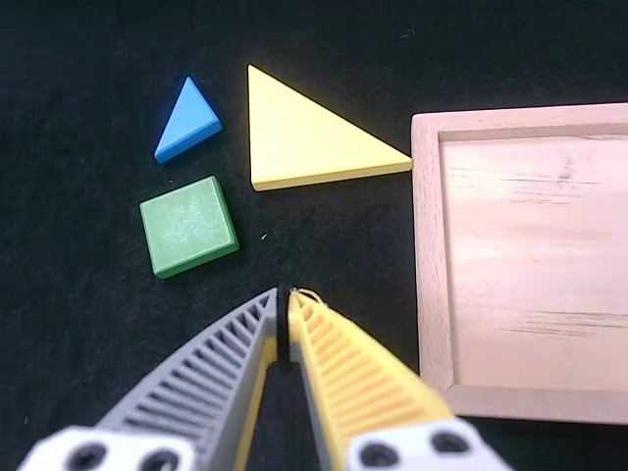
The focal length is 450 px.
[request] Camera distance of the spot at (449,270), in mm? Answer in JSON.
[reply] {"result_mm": 168}
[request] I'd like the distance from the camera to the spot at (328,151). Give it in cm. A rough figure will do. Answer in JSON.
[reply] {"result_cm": 19}
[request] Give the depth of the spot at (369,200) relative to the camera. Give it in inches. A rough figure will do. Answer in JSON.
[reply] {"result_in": 7}
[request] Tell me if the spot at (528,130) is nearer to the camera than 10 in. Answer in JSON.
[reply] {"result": true}
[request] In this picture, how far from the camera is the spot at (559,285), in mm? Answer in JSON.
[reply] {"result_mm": 160}
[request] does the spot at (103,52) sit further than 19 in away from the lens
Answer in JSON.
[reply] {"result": false}
